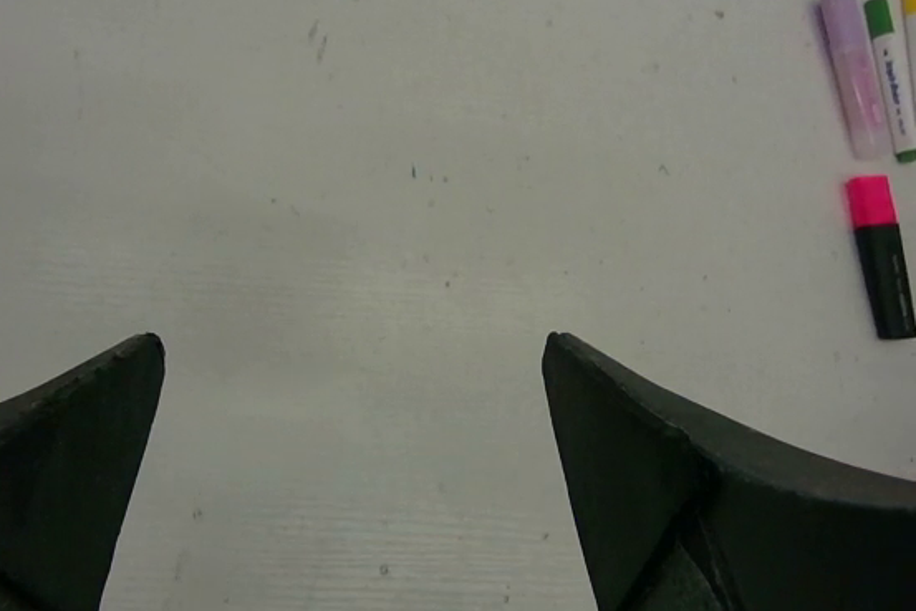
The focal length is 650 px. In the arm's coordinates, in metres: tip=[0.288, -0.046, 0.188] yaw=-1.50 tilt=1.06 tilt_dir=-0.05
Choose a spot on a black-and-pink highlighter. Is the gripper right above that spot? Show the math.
Black-and-pink highlighter: pixel (873, 214)
Going straight down, the gripper lands at: (299, 358)
Offset right in the image: about 0.361 m
Offset up in the image: about 0.090 m
Image right, in the arm's axes = (cos(yaw), sin(yaw)) = (cos(-1.50), sin(-1.50)) = (0.071, -0.997)
Image up, in the arm's axes = (-sin(yaw), cos(yaw)) = (0.997, 0.071)
Move = offset right * image right + offset up * image up = 0.361 * (0.071, -0.997) + 0.090 * (0.997, 0.071) = (0.115, -0.354) m
Goal = tip + move = (0.288, -0.046) + (0.115, -0.354) = (0.403, -0.400) m
Distance to move = sqrt(0.115^2 + (-0.354)^2) = 0.372 m
Lined up (within 0.02 m)? 0.372 >= 0.02, so no
